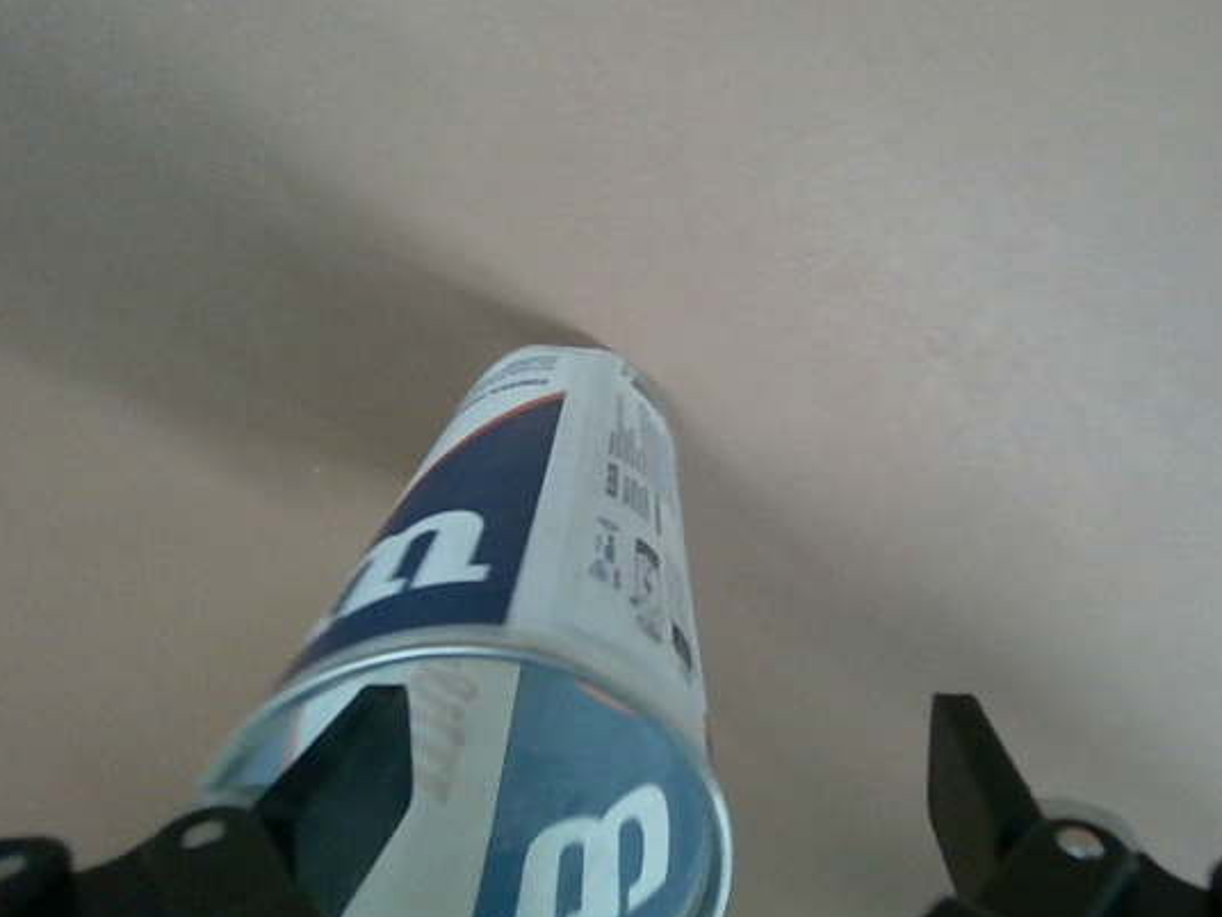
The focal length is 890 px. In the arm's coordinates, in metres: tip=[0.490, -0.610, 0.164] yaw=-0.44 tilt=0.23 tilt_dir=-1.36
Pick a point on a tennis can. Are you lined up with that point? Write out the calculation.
Tennis can: pixel (530, 580)
Spot straight below the gripper: (672, 743)
Offset right in the picture ≈ -0.023 m
Offset up in the picture ≈ 0.033 m
Picture right, in the arm's axes = (cos(yaw), sin(yaw)) = (cos(-0.44), sin(-0.44)) = (0.905, -0.426)
Picture up, in the arm's axes = (-sin(yaw), cos(yaw)) = (0.426, 0.905)
Move = offset right · picture right + offset up · picture up = -0.023 · (0.905, -0.426) + 0.033 · (0.426, 0.905) = (-0.007, 0.040) m
Goal = tip + move = (0.490, -0.610) + (-0.007, 0.040) = (0.483, -0.570) m
Length of the move = √((-0.007)² + 0.040²) = 0.041 m
Lined up (within 0.02 m)? 0.041 ≥ 0.02, so no
